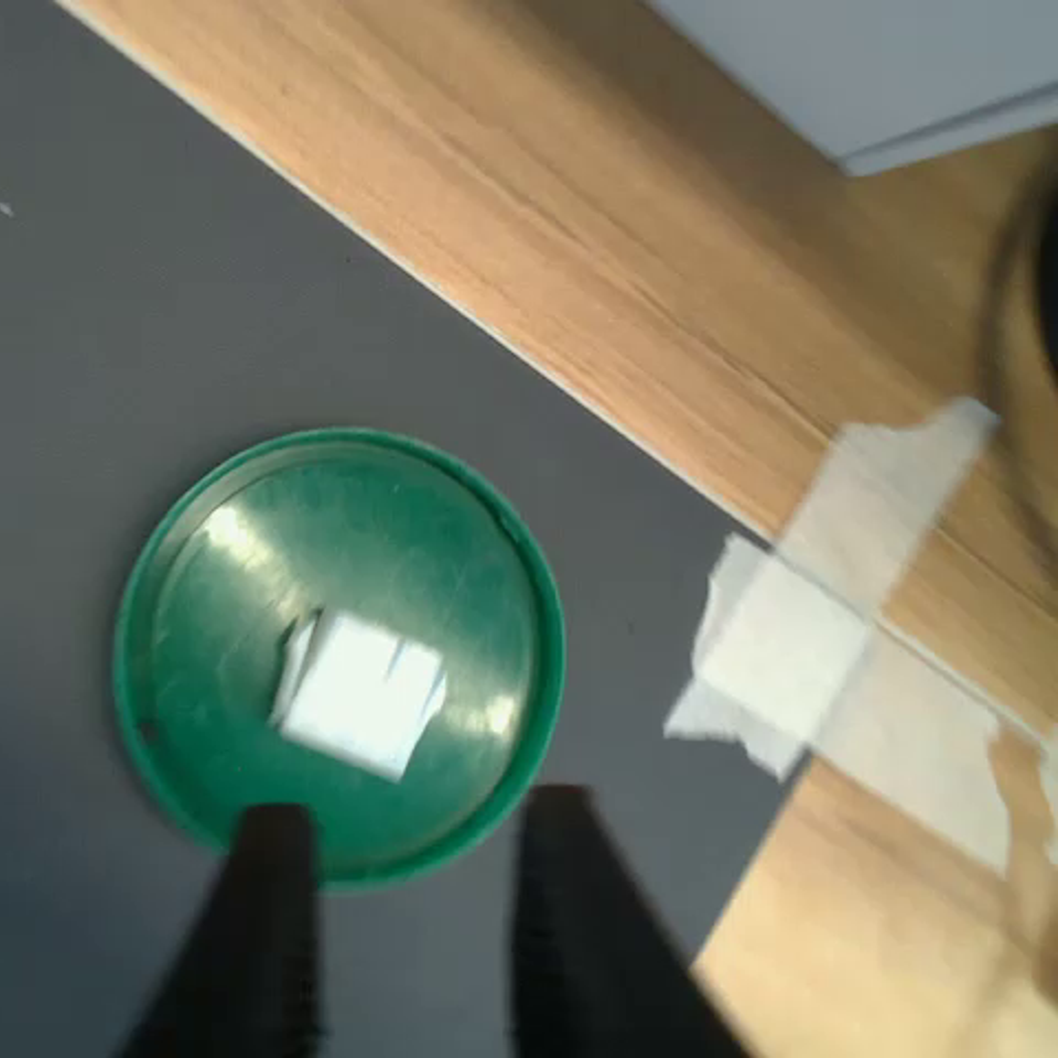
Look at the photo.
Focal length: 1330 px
- the white terminal grasp width (mm): 28
- the green lid at (221,574) / the white terminal at (360,695) distance (mm): 34
- estimated depth of the white terminal (mm): 249
